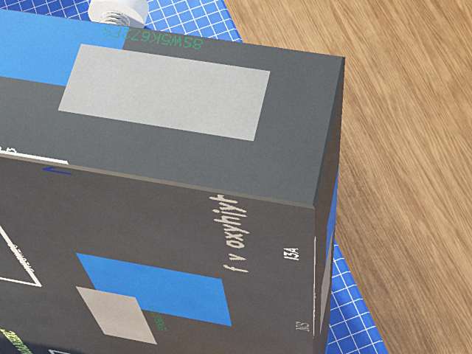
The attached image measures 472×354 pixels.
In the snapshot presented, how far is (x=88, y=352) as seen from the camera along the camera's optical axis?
453 millimetres

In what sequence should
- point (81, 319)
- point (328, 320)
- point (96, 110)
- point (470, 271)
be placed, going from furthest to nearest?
point (470, 271) → point (328, 320) → point (81, 319) → point (96, 110)

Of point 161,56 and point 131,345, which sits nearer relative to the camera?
point 161,56

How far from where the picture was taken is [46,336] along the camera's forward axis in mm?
444

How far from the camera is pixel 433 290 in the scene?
51.64 inches

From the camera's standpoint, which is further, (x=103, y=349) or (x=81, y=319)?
(x=103, y=349)

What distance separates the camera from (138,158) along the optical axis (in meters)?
0.27

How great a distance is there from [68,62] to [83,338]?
0.18 meters

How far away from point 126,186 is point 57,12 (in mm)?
414

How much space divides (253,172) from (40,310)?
17.7 cm

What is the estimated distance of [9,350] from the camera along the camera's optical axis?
48.5 cm

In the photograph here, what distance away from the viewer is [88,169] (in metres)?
0.27

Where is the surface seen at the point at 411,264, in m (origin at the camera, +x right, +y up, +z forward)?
(0.245, -0.122, 1.331)

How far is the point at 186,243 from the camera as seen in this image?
11.88 inches

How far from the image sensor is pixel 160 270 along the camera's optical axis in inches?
12.96

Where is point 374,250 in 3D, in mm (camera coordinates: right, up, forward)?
(195, -104, 1345)

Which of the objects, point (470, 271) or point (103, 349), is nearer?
point (103, 349)

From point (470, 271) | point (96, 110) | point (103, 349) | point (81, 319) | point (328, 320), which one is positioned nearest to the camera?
point (96, 110)

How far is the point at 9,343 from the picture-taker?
471mm

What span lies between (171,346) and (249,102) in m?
0.17

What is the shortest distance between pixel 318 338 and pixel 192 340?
0.173 ft

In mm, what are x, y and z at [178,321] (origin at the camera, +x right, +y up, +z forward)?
(-23, -58, 378)

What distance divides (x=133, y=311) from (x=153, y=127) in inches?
4.98
